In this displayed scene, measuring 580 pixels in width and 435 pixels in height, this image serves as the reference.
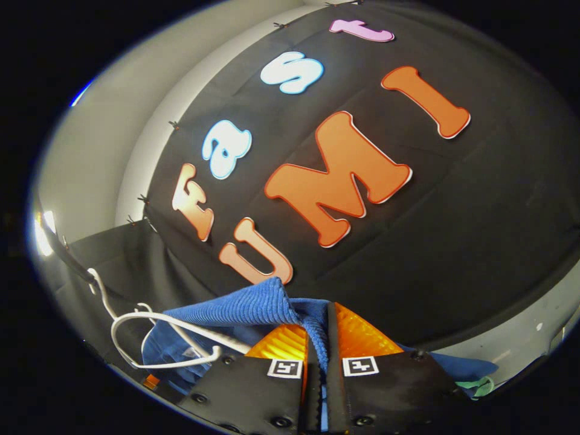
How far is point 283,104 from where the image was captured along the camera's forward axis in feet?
1.643

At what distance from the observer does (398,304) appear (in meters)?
0.561

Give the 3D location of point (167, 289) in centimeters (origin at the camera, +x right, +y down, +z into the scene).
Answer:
(-64.3, 39.9, 76.6)

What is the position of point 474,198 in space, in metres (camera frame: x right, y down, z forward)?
(0.520, -0.069, 0.357)

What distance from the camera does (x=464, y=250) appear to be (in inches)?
16.07

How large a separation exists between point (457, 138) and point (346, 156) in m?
0.340

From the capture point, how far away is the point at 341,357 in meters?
0.069

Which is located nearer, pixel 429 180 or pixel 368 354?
pixel 368 354

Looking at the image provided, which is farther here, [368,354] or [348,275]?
[348,275]

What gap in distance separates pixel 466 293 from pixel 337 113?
844 mm

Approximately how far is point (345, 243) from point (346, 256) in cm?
5.3

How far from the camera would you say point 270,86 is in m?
0.499

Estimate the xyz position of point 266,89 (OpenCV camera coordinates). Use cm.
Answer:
(-9.8, -48.2, 50.8)

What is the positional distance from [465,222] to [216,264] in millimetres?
991

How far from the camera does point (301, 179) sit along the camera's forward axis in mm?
544

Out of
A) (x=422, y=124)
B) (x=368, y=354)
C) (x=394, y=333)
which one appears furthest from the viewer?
(x=394, y=333)

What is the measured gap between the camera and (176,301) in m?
0.746

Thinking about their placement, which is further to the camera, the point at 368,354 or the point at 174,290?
the point at 174,290

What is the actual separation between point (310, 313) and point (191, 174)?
0.818 meters

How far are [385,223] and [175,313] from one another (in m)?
0.529

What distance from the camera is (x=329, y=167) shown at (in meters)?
0.504

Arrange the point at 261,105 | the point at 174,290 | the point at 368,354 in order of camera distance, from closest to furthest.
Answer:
the point at 368,354 < the point at 261,105 < the point at 174,290

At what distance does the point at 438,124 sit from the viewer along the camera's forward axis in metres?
0.344
